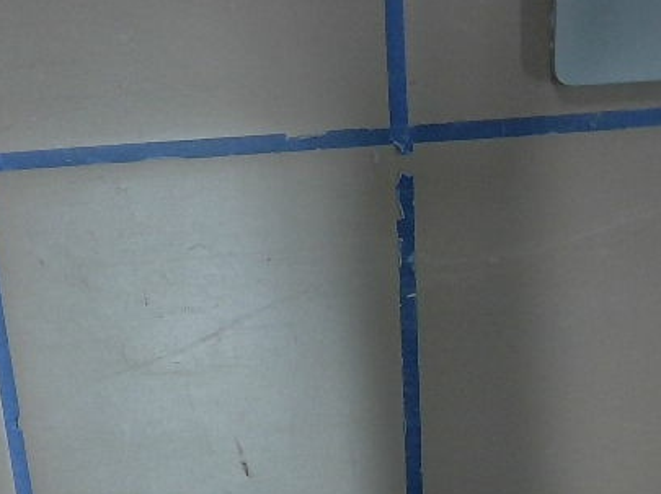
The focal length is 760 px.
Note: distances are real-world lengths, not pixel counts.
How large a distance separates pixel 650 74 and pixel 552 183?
7.4 cm

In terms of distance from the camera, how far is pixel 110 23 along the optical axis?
0.41 meters

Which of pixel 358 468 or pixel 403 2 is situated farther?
pixel 358 468

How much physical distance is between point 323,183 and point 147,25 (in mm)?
127

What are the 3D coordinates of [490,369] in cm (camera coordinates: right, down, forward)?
(9.5, 7.3, 45.0)

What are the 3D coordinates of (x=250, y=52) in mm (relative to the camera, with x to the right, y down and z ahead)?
(-43, -104, 415)

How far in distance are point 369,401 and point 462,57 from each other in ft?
0.67

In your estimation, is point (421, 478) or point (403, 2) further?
point (421, 478)

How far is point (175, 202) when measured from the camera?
42.8cm

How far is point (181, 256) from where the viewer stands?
434 millimetres

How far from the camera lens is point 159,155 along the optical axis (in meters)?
0.42

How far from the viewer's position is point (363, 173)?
0.43 meters

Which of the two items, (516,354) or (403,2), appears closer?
(403,2)

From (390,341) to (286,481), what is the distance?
0.363 feet

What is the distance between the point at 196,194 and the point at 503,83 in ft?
0.59

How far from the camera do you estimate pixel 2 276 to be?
433 millimetres

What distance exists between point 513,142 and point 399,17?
92mm

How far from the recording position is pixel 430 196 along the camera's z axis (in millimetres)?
431

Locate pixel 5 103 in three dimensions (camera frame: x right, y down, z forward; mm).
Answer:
(-179, -79, 416)

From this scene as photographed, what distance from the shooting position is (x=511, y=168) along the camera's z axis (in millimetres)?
429

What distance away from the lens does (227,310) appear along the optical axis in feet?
1.44
